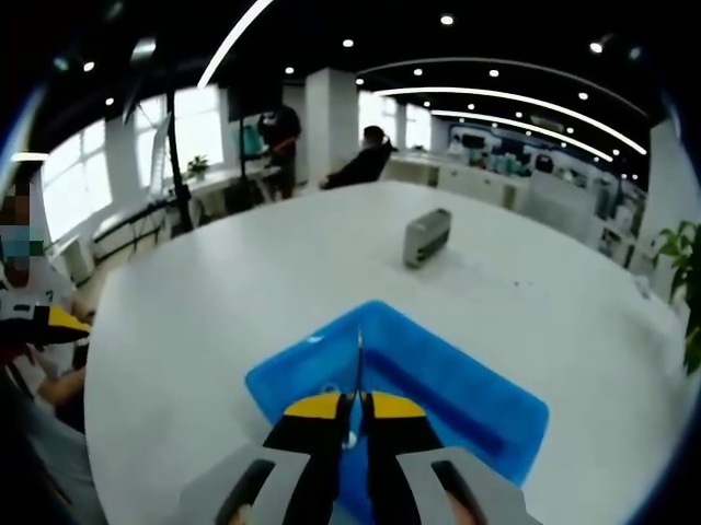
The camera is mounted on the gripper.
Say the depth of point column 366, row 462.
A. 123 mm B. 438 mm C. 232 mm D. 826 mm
A
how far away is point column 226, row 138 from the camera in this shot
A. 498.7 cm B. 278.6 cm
B
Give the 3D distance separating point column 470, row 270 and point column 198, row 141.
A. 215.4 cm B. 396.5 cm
B
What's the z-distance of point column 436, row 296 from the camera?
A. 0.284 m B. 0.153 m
A
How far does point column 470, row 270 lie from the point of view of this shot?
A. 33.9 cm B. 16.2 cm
A
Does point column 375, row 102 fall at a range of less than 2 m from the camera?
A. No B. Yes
A
